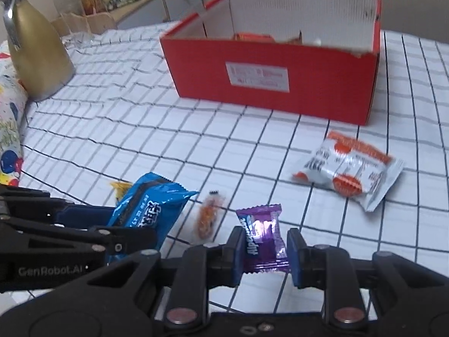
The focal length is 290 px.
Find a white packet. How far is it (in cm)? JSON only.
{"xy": [350, 166], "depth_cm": 27.1}
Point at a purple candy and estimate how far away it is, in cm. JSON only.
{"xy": [265, 247], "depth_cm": 14.1}
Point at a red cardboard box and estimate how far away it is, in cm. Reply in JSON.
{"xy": [325, 76], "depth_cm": 30.2}
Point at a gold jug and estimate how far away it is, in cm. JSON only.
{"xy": [40, 59], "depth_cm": 45.6}
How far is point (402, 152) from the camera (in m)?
0.311
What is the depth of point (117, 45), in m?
0.620
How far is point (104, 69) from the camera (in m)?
0.539
